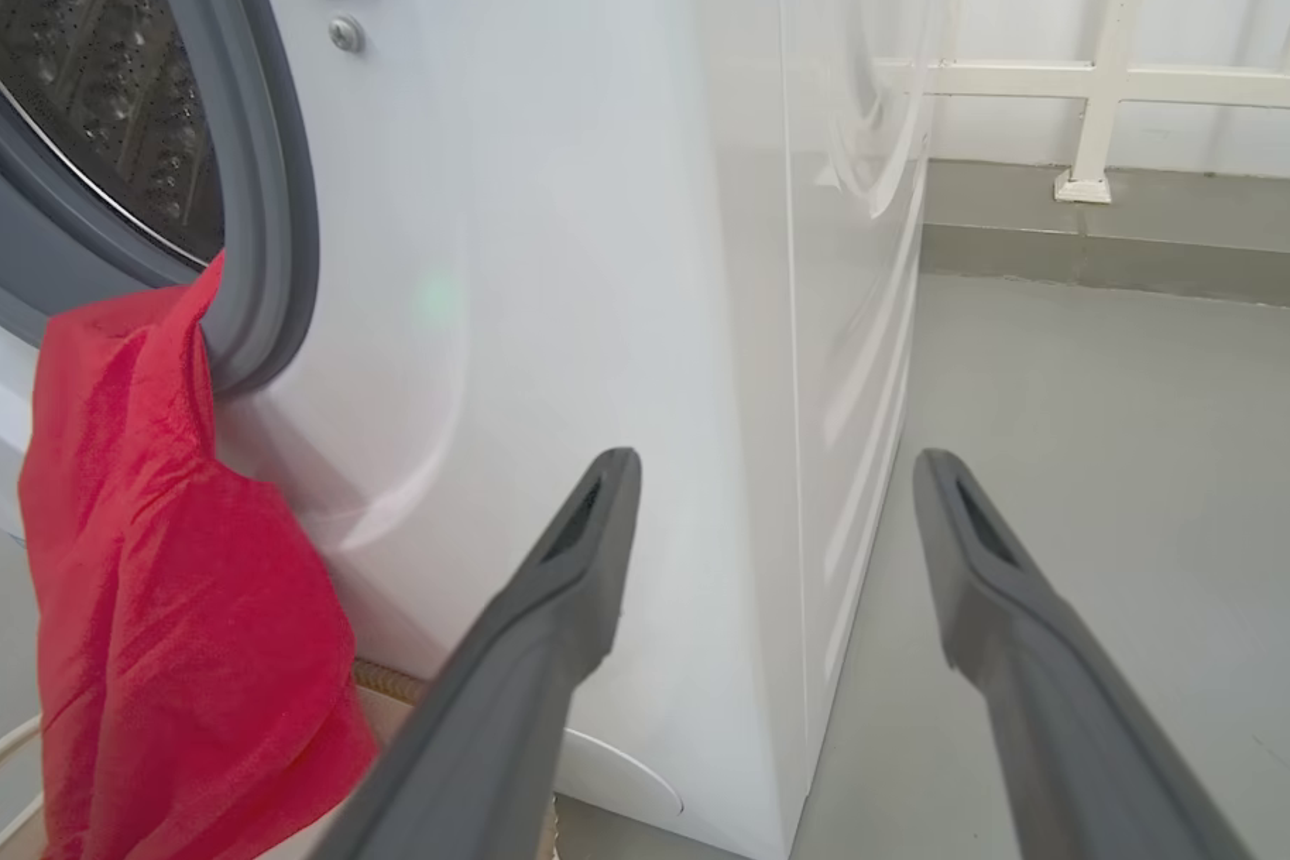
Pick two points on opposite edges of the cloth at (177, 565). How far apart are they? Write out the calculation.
Actual size ≈ 12.5 cm
Endpoints: (33, 576), (316, 556)
Size in pixels = √((316 − 33)² + (576 − 556)²) = 284 px
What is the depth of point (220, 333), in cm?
26.4
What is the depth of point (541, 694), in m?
0.07
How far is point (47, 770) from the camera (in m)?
0.26
